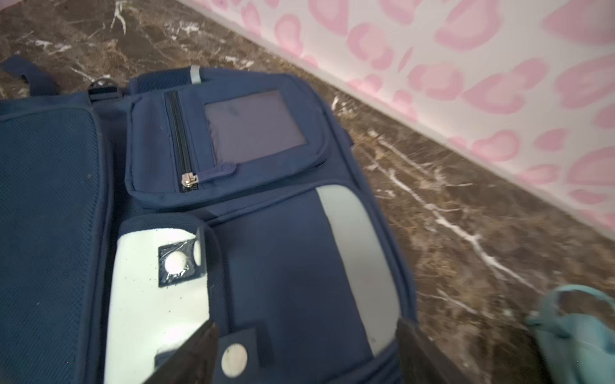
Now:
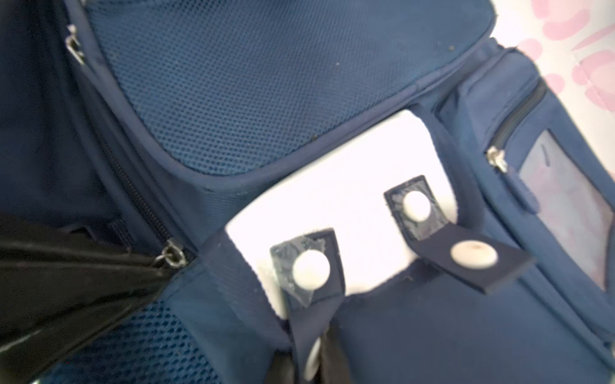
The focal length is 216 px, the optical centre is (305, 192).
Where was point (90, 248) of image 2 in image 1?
moved
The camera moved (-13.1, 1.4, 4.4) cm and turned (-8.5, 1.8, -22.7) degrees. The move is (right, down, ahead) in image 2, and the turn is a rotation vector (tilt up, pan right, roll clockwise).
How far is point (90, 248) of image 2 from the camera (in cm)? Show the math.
In image 1: it moved, so can't triangulate
Depth: about 7.3 cm
